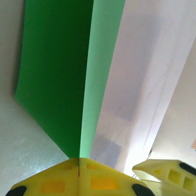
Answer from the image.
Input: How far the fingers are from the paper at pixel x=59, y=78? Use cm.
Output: Approx. 5.0 centimetres
